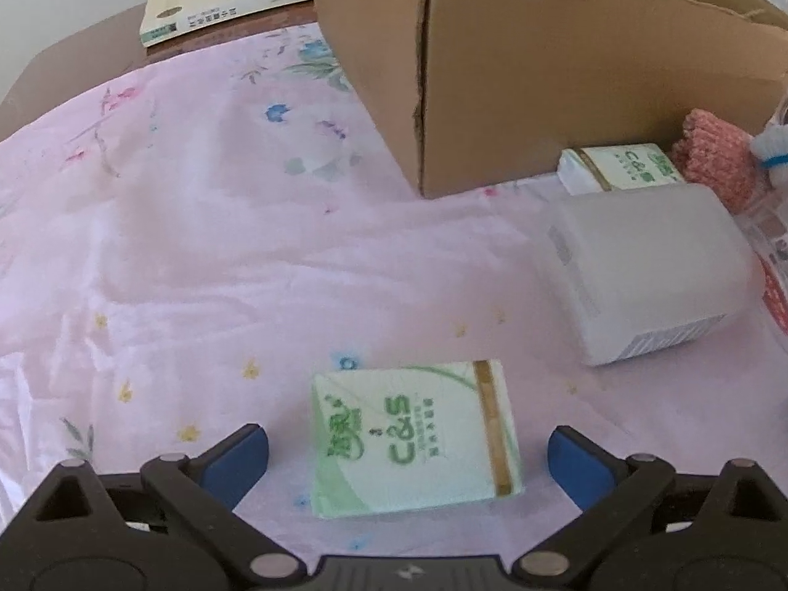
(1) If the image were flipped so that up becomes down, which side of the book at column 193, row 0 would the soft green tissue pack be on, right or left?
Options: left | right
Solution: right
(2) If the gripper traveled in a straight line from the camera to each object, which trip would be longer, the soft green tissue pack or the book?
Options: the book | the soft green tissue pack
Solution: the book
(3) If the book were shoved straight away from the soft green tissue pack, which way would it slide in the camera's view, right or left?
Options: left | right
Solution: left
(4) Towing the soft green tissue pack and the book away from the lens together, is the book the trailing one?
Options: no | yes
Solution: no
